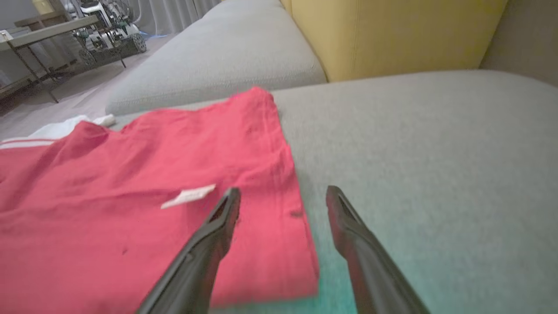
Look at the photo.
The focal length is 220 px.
When the red cloth at [131, 196] and the spot at [126, 157] are compared by camera distance, the farther is the spot at [126, 157].
From where the picture was taken, the yellow back cushion at [392, 35] is about 36.8 centimeters away.
The estimated distance from the red cloth at [131, 196] to the yellow back cushion at [392, 35] is 44.2 centimeters.
The z-distance from the camera to the spot at [344, 138] is 20.6 centimeters.
The camera is separated from the spot at [72, 175] by 20.0 centimeters.
